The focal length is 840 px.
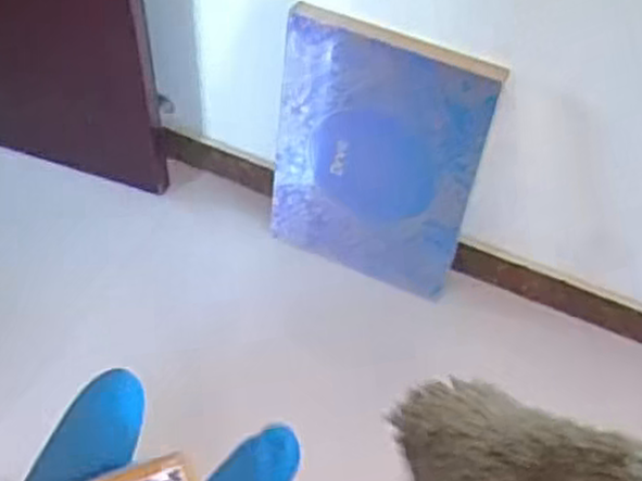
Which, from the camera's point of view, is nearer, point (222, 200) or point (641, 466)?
point (641, 466)

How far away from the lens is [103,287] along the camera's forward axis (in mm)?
1729

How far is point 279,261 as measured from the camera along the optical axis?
5.736 ft

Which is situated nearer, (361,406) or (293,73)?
(293,73)

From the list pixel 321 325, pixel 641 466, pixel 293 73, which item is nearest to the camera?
pixel 641 466

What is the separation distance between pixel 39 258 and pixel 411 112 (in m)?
0.81

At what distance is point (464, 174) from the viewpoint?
1413mm

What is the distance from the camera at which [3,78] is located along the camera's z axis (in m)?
1.82

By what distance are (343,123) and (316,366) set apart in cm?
55.8

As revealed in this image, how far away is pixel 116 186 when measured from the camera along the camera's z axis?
5.597ft

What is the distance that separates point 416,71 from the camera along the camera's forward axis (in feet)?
4.38

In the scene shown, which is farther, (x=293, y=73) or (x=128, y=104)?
(x=128, y=104)

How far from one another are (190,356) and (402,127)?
692mm

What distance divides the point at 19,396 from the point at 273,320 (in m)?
0.53

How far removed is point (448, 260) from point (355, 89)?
372 millimetres

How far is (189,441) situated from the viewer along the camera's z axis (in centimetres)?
176.5

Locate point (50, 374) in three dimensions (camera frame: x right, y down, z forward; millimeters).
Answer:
(-550, 272, 1714)

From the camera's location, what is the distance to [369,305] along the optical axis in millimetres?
1726

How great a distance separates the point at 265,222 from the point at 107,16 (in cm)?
53.0

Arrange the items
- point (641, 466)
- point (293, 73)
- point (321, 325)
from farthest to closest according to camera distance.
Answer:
point (321, 325), point (293, 73), point (641, 466)

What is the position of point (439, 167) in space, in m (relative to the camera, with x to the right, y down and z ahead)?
(0.206, -0.126, 1.445)

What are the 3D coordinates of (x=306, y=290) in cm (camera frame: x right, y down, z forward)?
(-2.9, 10.5, 175.1)

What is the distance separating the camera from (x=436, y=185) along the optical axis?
147.6 cm
